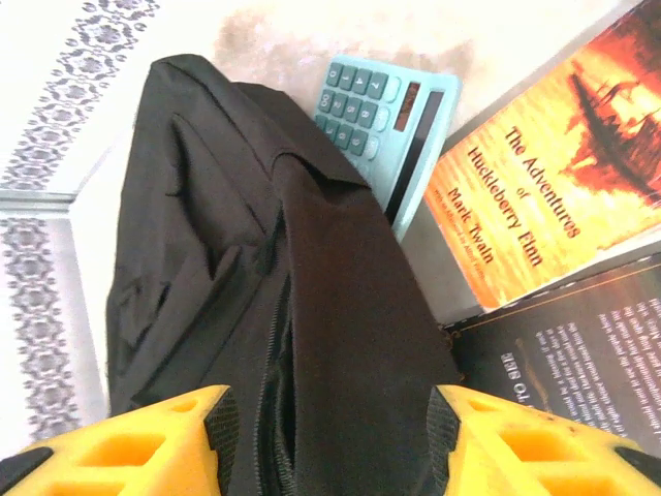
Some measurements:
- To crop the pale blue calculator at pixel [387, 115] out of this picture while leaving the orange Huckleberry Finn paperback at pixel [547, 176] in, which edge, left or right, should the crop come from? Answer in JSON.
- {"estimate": "left"}
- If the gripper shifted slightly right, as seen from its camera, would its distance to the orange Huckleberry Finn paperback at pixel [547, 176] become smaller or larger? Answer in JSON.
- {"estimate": "smaller"}
